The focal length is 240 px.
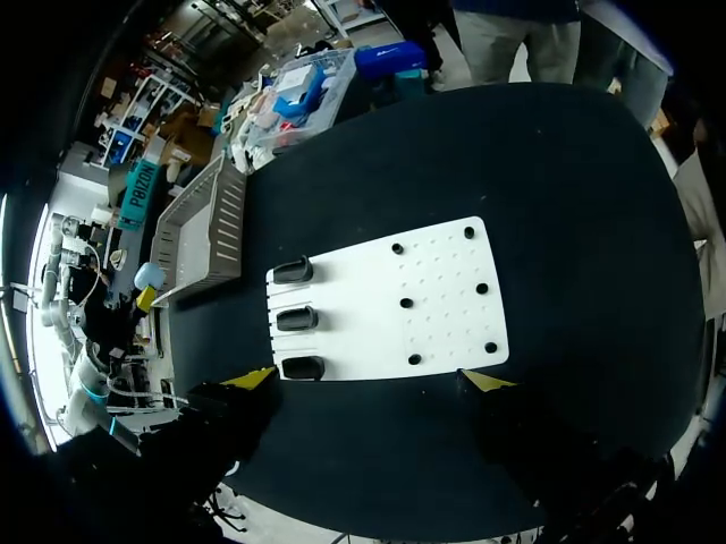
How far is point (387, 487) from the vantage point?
237mm

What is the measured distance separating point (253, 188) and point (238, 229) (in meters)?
0.088

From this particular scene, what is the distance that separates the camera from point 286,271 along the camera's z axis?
0.287 meters

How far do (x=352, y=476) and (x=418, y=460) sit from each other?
0.340 ft

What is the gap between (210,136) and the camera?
195.5cm

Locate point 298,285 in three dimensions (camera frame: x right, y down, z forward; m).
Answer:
(-0.093, 0.001, 0.311)

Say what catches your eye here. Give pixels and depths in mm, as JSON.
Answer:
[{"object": "white board", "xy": [386, 299], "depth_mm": 264}]

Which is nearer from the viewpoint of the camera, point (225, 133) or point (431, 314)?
point (431, 314)

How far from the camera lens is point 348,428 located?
0.268m

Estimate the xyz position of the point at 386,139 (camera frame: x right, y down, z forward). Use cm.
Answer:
(2.6, -21.0, 30.1)

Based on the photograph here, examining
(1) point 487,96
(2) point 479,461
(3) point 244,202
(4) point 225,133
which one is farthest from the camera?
(4) point 225,133

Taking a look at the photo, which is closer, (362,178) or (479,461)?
(479,461)

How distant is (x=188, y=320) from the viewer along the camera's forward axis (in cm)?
44.0

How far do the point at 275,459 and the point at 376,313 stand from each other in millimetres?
321

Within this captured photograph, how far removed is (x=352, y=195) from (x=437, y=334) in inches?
8.22

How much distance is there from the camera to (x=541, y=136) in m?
0.215

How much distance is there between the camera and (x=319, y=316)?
0.293m

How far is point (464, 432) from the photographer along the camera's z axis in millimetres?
217
